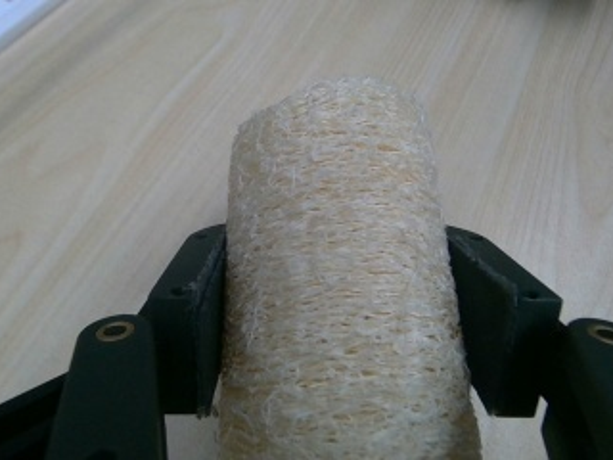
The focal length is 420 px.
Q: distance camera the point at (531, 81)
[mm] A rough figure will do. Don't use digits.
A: one hundred seventy-three millimetres
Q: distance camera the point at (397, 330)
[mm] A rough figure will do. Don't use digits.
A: fifty-seven millimetres
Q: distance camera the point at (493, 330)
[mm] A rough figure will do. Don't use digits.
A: seventy-one millimetres
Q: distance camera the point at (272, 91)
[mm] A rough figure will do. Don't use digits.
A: one hundred sixty-six millimetres
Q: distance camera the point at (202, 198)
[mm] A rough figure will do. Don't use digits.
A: one hundred forty-two millimetres
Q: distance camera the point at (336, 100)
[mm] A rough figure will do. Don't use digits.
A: seventy-one millimetres
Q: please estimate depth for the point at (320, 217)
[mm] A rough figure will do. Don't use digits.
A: sixty-three millimetres
